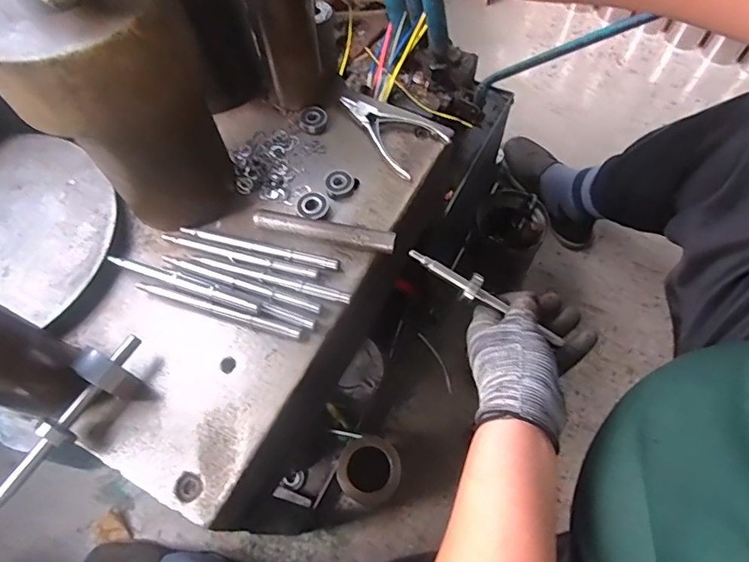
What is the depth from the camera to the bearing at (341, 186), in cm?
52.1
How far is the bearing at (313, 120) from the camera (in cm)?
56.2
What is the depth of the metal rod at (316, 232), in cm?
48.7
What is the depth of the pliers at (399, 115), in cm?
55.2
